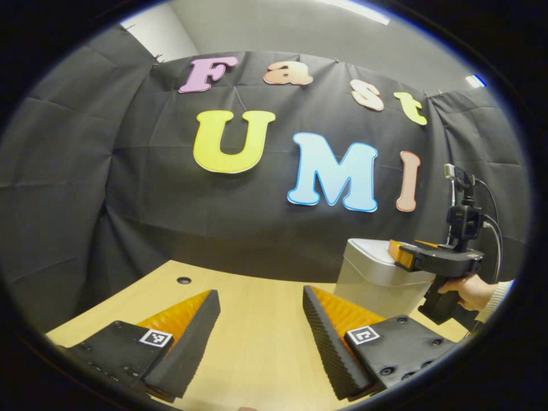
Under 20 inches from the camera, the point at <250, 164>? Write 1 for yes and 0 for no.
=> 0
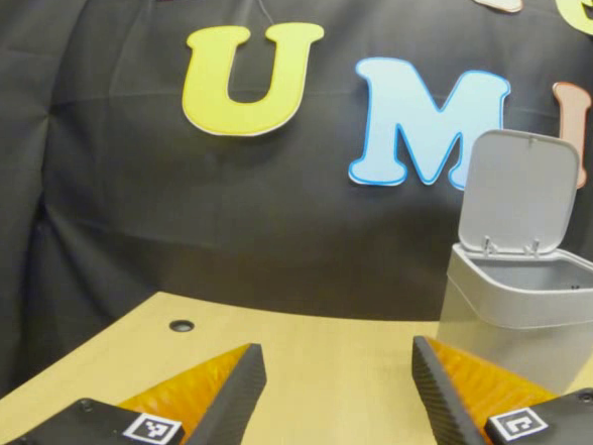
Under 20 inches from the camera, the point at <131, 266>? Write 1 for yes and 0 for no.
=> 0
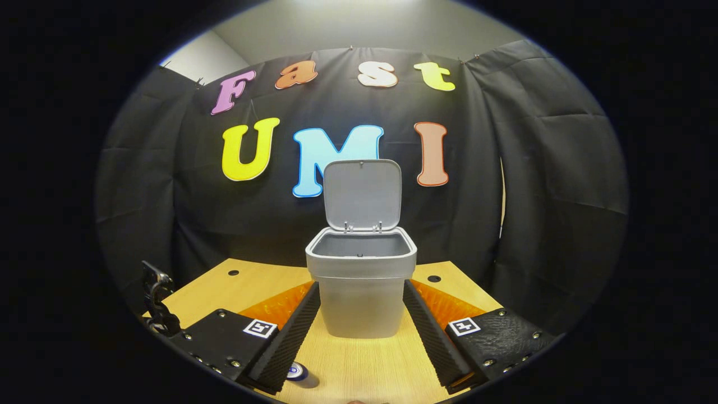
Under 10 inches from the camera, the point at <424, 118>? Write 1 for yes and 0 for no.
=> 0
